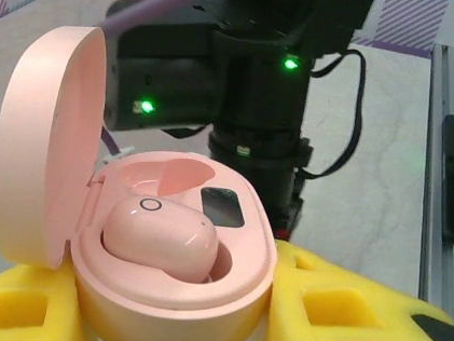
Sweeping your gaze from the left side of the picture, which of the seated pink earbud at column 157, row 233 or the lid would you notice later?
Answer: The seated pink earbud
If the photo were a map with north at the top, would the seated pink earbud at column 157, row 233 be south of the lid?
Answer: Yes
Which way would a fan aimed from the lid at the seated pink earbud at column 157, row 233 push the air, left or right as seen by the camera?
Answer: Right
